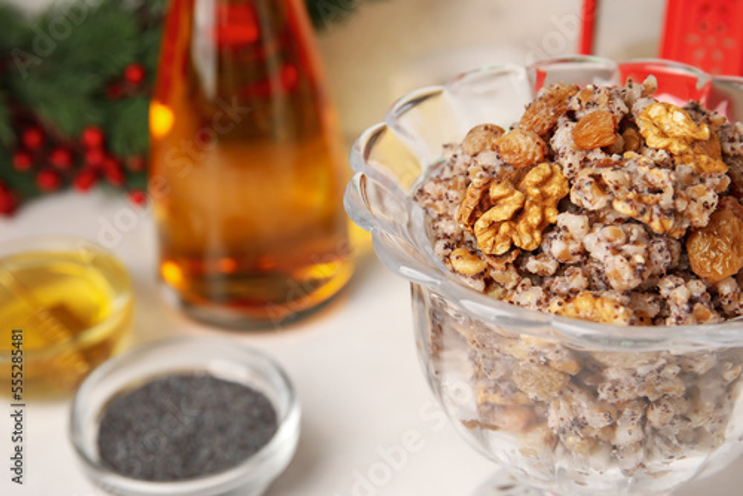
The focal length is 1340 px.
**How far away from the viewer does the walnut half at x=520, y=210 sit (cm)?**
31.3 centimeters

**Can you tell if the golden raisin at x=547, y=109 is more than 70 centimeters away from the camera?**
no

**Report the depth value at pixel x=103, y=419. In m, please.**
0.408 meters

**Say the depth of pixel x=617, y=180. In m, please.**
0.302 meters

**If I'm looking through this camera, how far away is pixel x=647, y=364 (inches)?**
11.5 inches

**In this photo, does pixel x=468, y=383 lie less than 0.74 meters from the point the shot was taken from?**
yes

